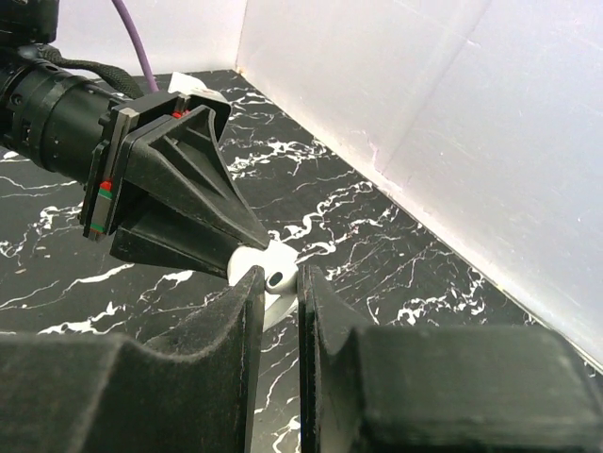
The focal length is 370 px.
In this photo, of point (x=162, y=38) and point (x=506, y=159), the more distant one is point (x=162, y=38).
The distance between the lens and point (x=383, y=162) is 62.1cm.
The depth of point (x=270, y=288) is 15.1cm.
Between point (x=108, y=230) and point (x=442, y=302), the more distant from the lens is point (x=442, y=302).
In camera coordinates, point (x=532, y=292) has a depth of 52.1cm.
